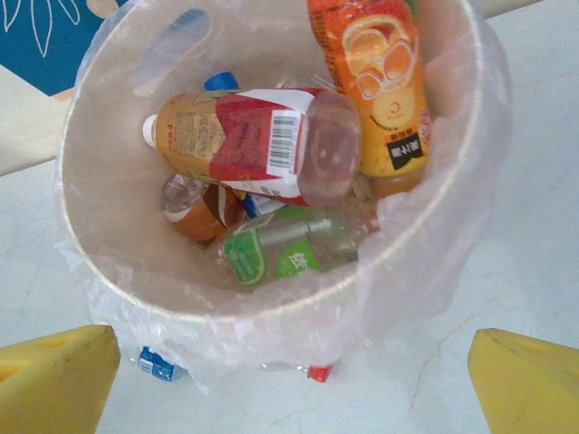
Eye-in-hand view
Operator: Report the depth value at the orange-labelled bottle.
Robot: 7.7 inches
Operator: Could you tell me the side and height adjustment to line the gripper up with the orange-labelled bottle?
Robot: 1.6 inches to the right and 2.8 inches up
